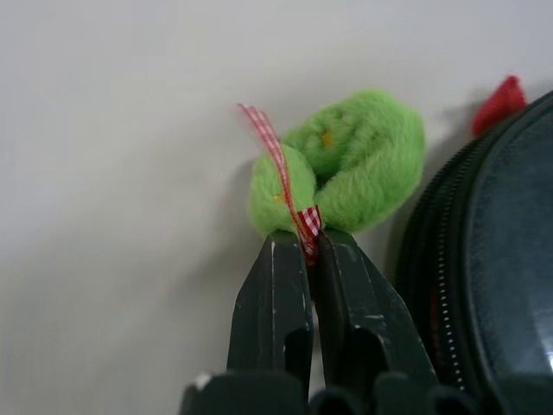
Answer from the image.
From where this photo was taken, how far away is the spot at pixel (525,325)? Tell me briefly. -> The spot at pixel (525,325) has a depth from the camera of 0.093 m.
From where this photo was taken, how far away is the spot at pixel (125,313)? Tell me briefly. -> The spot at pixel (125,313) has a depth from the camera of 0.103 m.
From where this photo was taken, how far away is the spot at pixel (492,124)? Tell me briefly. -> The spot at pixel (492,124) has a depth from the camera of 0.123 m.
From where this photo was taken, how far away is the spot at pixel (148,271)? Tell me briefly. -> The spot at pixel (148,271) has a depth from the camera of 0.109 m.
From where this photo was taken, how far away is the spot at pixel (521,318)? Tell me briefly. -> The spot at pixel (521,318) has a depth from the camera of 0.093 m.
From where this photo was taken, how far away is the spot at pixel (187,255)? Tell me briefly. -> The spot at pixel (187,255) has a depth from the camera of 0.109 m.
